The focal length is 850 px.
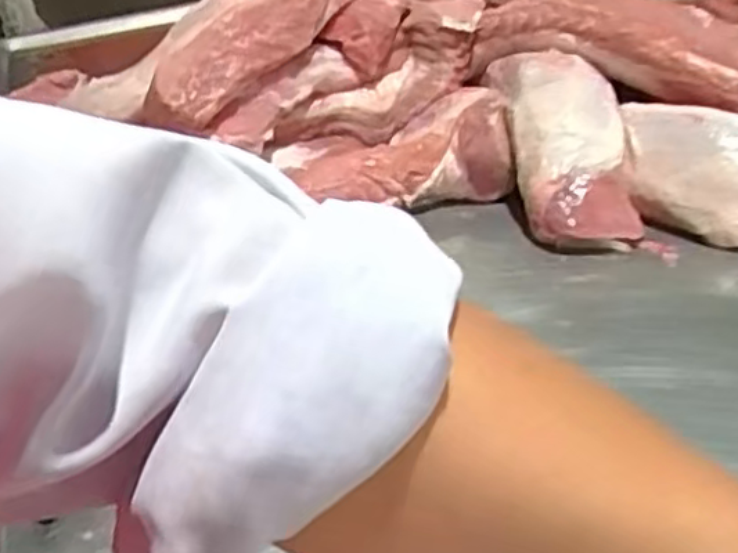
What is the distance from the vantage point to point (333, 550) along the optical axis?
0.252 m

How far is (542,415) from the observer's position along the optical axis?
0.772 ft

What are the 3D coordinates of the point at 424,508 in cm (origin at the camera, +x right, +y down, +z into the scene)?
(1.5, 6.4, 23.3)

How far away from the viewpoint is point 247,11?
40.57 inches

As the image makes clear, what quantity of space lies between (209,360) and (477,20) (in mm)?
976

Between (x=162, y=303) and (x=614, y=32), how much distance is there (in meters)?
0.909

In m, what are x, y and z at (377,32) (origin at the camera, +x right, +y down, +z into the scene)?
(0.011, -0.313, 1.094)

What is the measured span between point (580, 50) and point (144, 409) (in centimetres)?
91.7

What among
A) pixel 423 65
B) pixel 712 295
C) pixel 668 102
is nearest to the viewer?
pixel 712 295

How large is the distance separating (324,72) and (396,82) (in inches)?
3.91

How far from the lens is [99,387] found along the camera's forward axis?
22.5 cm

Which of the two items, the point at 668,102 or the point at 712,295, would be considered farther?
the point at 668,102

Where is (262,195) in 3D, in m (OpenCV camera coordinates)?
(-0.031, -0.023, 0.249)

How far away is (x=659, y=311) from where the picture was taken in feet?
2.703

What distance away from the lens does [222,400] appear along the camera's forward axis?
22.2cm

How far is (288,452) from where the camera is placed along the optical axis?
219 mm

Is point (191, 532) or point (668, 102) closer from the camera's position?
point (191, 532)

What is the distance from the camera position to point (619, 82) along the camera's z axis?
1004mm

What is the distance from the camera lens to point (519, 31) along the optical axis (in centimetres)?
107.6

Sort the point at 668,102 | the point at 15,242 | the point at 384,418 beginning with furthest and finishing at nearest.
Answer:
the point at 668,102 → the point at 384,418 → the point at 15,242
